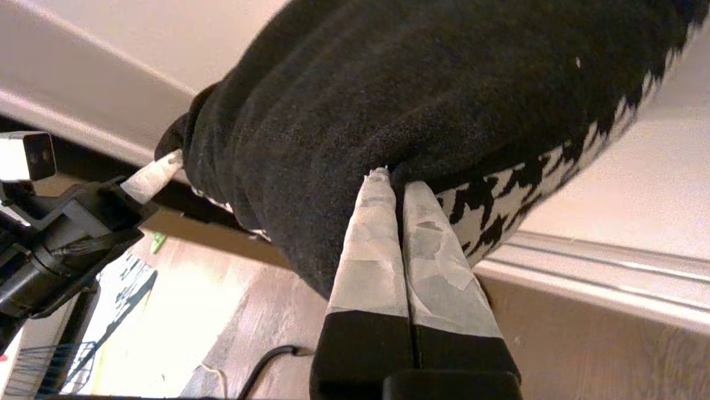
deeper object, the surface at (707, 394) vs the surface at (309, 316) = surface at (309, 316)
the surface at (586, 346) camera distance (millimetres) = 680
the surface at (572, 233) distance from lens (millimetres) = 697
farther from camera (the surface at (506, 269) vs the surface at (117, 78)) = surface at (506, 269)
